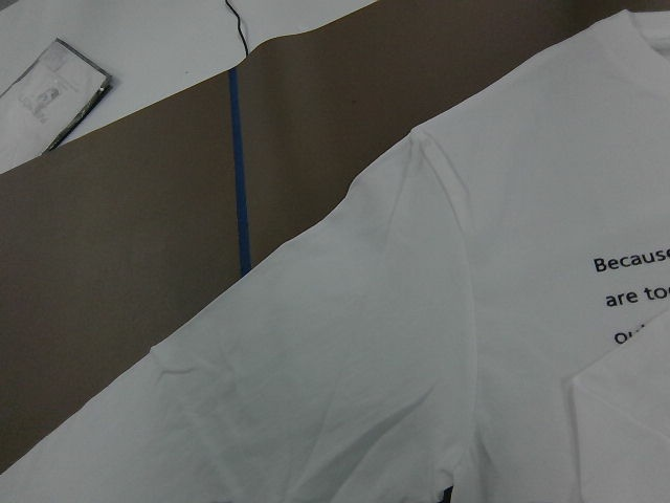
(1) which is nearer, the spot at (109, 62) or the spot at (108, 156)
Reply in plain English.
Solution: Of the spot at (109, 62) and the spot at (108, 156), the lower depth value goes to the spot at (108, 156).
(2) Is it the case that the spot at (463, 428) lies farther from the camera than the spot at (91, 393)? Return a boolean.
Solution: false
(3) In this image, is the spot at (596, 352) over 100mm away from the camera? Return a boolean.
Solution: true
